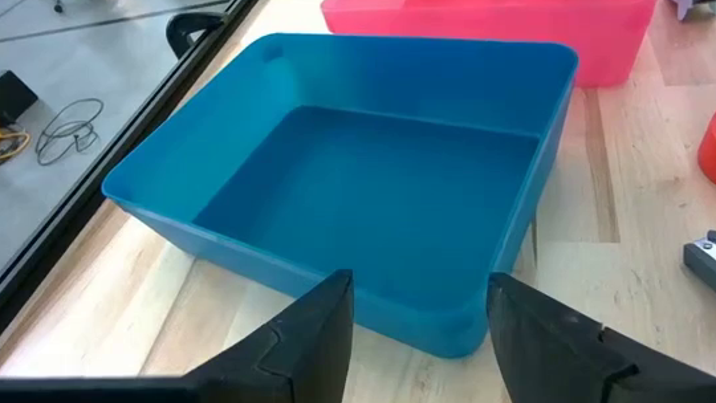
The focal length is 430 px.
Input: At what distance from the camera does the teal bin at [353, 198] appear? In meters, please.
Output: 0.30
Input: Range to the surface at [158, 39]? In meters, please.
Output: 3.14
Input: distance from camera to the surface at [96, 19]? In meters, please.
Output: 3.83
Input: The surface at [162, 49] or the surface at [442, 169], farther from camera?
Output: surface at [162, 49]
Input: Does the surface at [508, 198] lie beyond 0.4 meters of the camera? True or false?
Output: false
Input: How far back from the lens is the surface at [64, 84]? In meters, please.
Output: 3.07
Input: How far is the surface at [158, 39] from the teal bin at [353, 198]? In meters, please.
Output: 3.37
